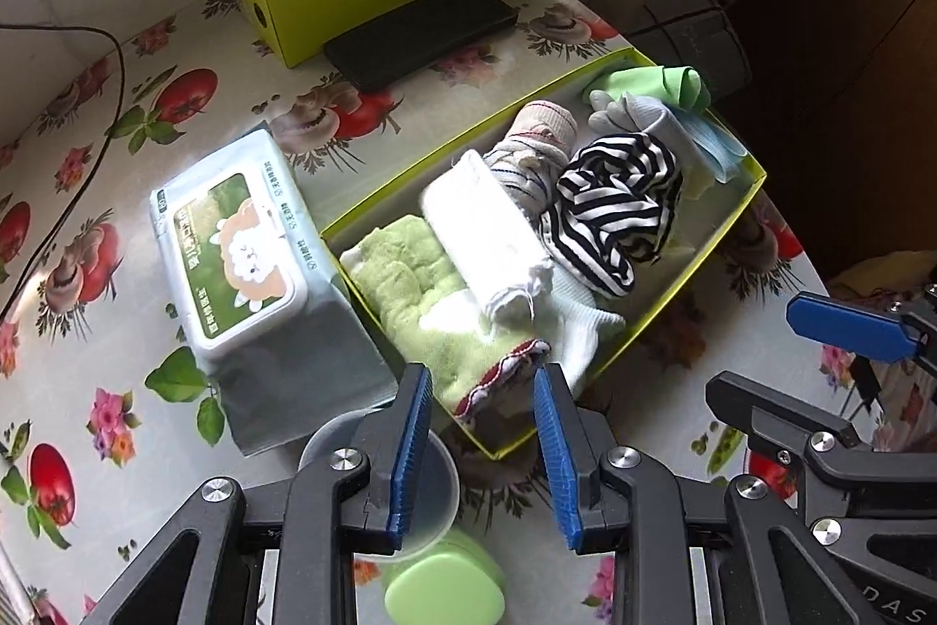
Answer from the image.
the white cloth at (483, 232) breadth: 4.2 cm
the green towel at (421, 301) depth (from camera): 21.1 cm
